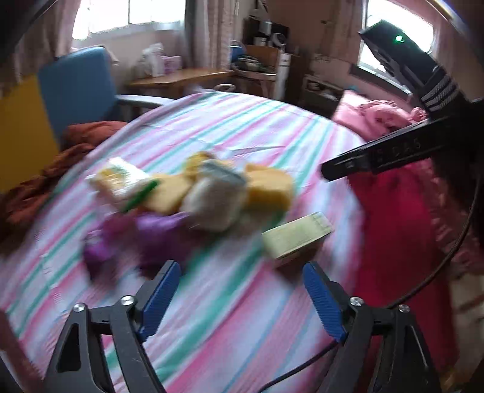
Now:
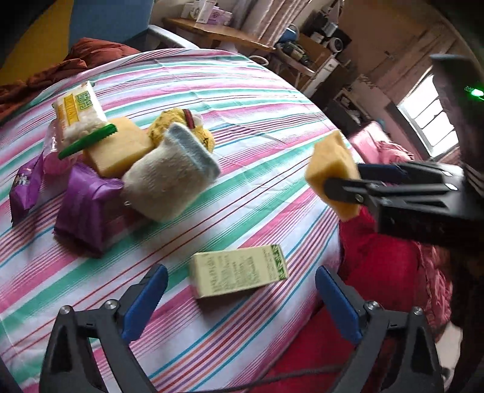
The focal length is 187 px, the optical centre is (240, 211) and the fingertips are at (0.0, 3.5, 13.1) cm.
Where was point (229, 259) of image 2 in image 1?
[286, 228]
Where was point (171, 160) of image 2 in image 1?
[215, 184]
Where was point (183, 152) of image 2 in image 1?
[220, 176]
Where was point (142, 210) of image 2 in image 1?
[208, 226]
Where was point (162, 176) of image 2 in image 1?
[215, 197]
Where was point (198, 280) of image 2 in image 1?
[273, 247]
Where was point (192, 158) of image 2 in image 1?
[229, 177]
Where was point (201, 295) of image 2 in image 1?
[279, 255]
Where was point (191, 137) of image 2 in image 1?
[220, 165]
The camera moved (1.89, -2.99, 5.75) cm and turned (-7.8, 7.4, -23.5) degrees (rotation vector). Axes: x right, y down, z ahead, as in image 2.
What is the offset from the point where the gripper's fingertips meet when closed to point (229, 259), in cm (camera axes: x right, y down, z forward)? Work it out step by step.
Same point in image 1: (286, 228)
Lens distortion: small
Corrected for the turn = (286, 228) rotated by (7.8, -7.4, 23.5) degrees = (256, 215)
Parallax in y = 215 - 259 = -44 px
Pixels from centre = 215 - 211 = 4 px
Depth = (focal length · move down - pixels from centre · move ahead) / parallax = (187 · (-2.99) - 4 · 5.75) / (-44) = (-559.13 - 23) / (-44) = -582.13 / (-44) = 13.2 cm
Right of the camera = (x - centre x) · depth / focal length = (229 - 240) · 13.2 / 187 = -0.8 cm
Down from the camera = (y - centre y) · depth / focal length = (259 - 211) · 13.2 / 187 = 3.4 cm
Offset = (right, down, depth) - fingertips = (-0.8, 3.4, 13.2) - (0.0, 3.5, 13.1) = (-0.8, -0.1, 0.1) cm
Is that point where the fingertips would close? yes
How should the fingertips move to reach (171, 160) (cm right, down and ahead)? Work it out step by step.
Same point in image 1: (215, 184)
Lens distortion: too large to triangulate
Estimated depth ≈ 12.3 cm
Right of the camera ≈ -4.9 cm
Down from the camera ≈ -3.6 cm
Offset = (right, down, depth) - fingertips = (-4.9, -3.6, 12.3) - (0.0, 3.5, 13.1) = (-4.9, -7.1, -0.8) cm
Is that point where the fingertips would close? no
